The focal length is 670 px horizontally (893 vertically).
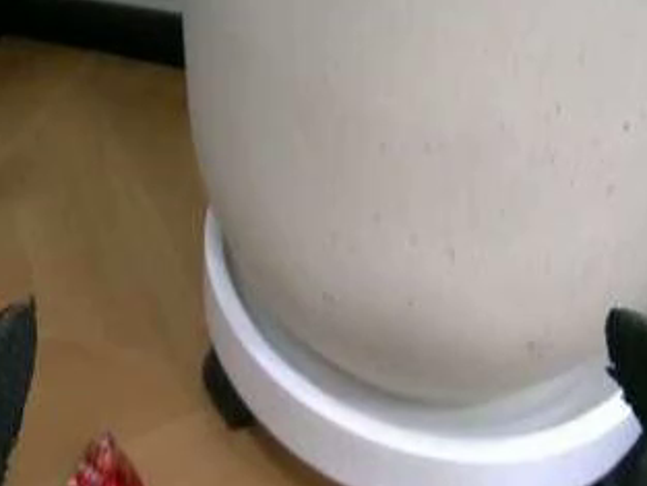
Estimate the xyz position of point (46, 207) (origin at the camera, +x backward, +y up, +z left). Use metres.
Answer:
(-0.782, 0.032, 0.335)

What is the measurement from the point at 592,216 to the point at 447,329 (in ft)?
0.306

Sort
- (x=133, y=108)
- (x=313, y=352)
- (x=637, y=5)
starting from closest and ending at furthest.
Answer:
(x=637, y=5), (x=313, y=352), (x=133, y=108)

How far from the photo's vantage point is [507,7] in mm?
322

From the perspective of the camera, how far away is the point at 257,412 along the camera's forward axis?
0.513 m

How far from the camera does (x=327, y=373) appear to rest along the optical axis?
0.482 metres

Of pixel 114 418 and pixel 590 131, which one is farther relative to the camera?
pixel 114 418

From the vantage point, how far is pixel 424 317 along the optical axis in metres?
0.412

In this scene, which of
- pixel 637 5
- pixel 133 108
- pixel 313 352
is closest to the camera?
pixel 637 5

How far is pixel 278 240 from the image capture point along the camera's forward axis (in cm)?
44.2

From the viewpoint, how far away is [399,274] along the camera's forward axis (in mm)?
399

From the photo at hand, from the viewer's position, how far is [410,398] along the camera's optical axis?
0.469 metres

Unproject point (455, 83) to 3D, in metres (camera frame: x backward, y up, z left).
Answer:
(-0.340, 0.057, -0.063)

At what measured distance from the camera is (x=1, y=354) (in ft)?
0.323

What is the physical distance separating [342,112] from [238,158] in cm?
9.9

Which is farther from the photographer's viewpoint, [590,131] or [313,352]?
[313,352]

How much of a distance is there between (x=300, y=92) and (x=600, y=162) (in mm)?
158

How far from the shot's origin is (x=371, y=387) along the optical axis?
47.3 cm

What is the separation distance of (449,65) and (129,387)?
40.1cm

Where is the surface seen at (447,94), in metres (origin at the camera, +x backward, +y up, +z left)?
(-0.344, 0.054, -0.060)

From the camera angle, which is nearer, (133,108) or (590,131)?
(590,131)

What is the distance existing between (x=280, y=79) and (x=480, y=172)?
4.59 inches

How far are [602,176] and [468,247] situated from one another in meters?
0.071
